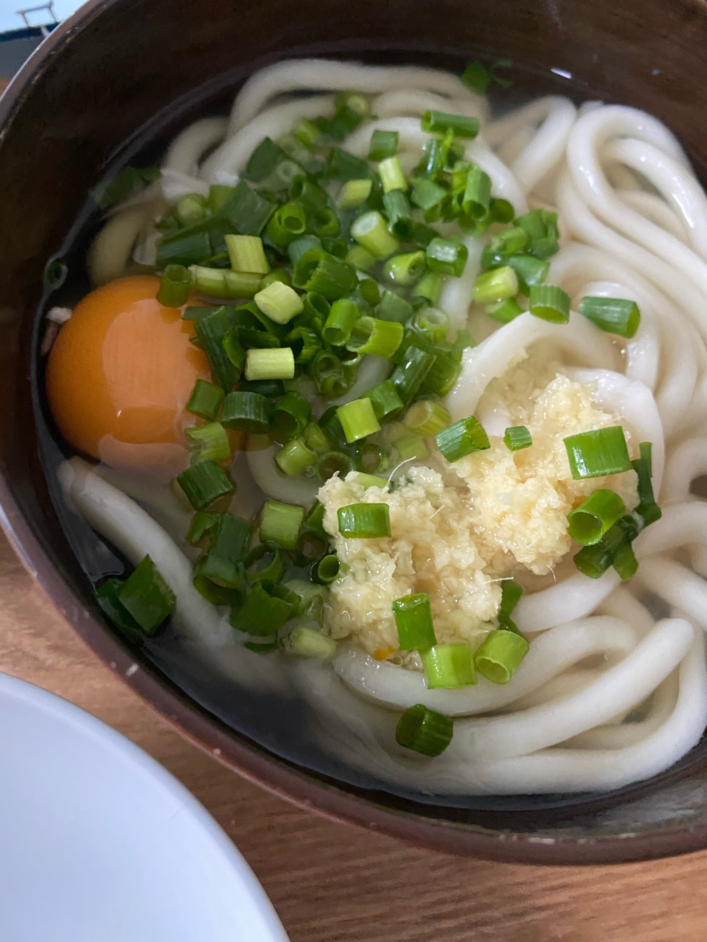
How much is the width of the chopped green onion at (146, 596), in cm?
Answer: 1.0 centimetres.
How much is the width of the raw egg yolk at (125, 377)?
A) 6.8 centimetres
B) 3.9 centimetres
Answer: B) 3.9 centimetres
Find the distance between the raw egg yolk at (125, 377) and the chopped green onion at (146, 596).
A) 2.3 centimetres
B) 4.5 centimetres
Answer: B) 4.5 centimetres
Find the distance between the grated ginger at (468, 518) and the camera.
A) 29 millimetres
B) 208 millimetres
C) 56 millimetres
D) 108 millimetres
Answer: B) 208 millimetres
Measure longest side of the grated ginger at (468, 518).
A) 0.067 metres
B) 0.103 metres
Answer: A) 0.067 metres
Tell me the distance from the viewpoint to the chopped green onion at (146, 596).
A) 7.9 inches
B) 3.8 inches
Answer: A) 7.9 inches
